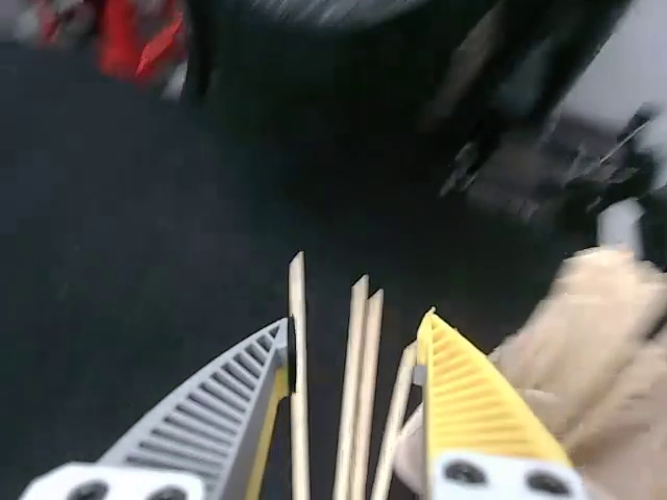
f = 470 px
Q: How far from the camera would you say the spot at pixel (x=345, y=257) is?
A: around 383 mm
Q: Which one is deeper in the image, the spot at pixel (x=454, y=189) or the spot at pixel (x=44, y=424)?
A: the spot at pixel (x=454, y=189)
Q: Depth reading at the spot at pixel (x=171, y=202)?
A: around 384 mm
